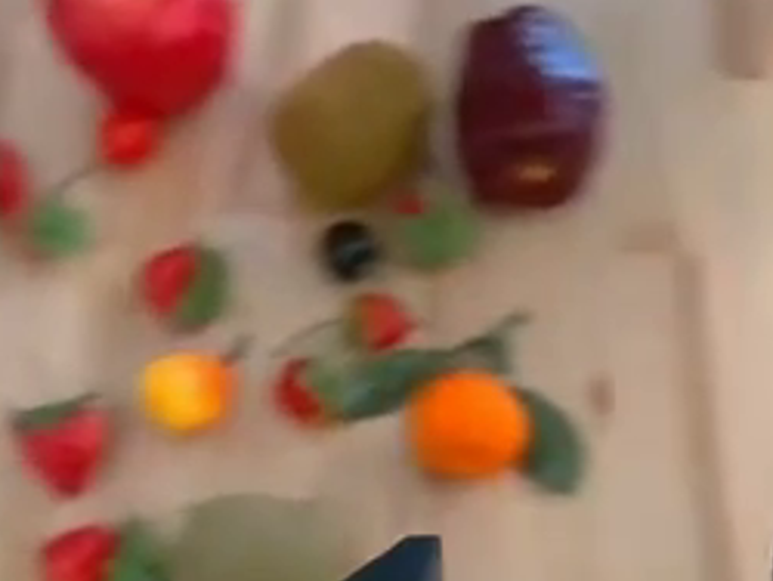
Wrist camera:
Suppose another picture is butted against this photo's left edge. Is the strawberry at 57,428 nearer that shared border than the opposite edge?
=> yes
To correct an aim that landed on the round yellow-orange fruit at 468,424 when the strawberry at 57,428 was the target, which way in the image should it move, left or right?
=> left
